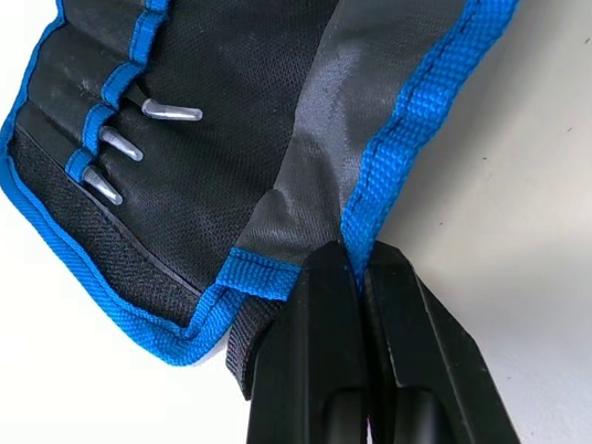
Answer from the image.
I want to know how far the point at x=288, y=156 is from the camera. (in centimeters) Around 11.0 cm.
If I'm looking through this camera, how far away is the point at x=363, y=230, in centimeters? Around 8.8 cm.
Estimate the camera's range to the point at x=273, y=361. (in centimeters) Around 6.5 cm.
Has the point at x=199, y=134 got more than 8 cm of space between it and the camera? Yes.
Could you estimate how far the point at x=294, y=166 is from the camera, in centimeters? Around 10.8 cm.
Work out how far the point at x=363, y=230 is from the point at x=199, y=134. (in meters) Around 0.067 m.
